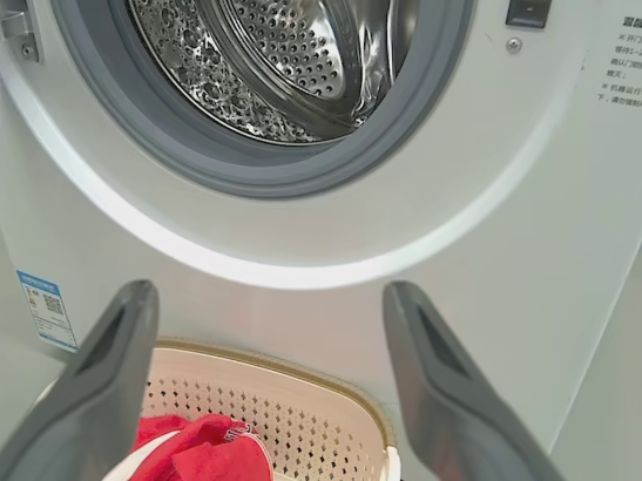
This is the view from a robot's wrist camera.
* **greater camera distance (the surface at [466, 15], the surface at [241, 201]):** surface at [241, 201]
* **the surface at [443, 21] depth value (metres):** 0.336
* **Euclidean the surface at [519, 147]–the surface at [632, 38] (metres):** 0.082
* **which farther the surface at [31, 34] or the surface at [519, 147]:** surface at [31, 34]
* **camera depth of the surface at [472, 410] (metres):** 0.078
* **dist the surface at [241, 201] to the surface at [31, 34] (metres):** 0.220
